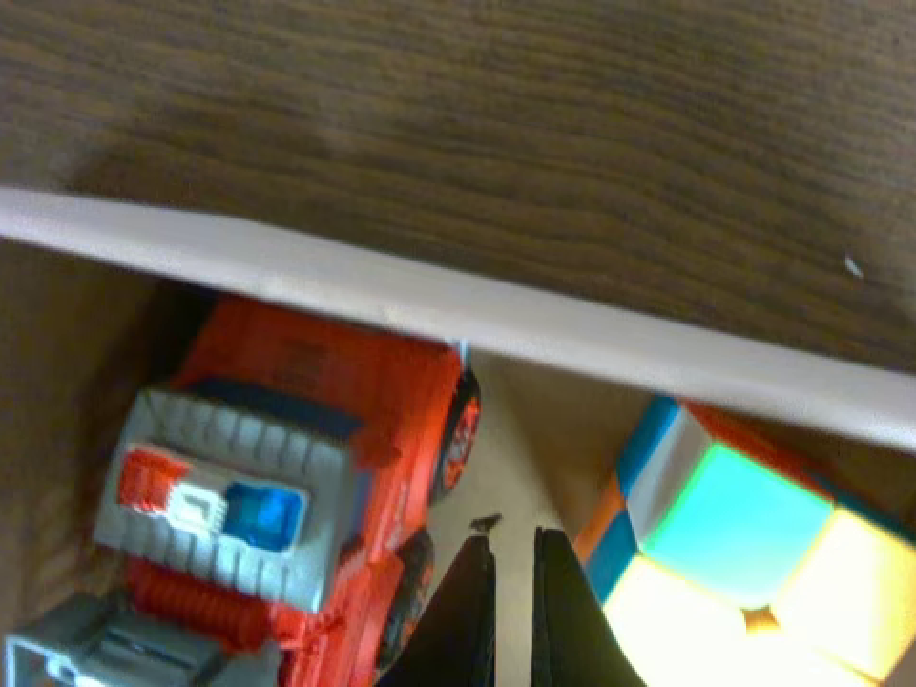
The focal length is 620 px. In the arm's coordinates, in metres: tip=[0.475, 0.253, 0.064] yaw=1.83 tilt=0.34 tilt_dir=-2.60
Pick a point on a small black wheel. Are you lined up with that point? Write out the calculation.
Small black wheel: pixel (466, 403)
Spot straight below the gripper: (523, 446)
Offset right in the picture ≈ -0.012 m
Offset up in the picture ≈ 0.016 m
Picture right, in the arm's axes = (cos(yaw), sin(yaw)) = (cos(1.83), sin(1.83)) = (-0.256, 0.967)
Picture up, in the arm's axes = (-sin(yaw), cos(yaw)) = (-0.967, -0.256)
Move = offset right · picture right + offset up · picture up = -0.012 · (-0.256, 0.967) + 0.016 · (-0.967, -0.256) = (-0.012, -0.016) m
Goal = tip + move = (0.475, 0.253) + (-0.012, -0.016) = (0.463, 0.237) m
Distance to move = √((-0.012)² + (-0.016)²) = 0.02000 m
Lined up (within 0.02 m)? 0.02000 ≥ 0.02, so no
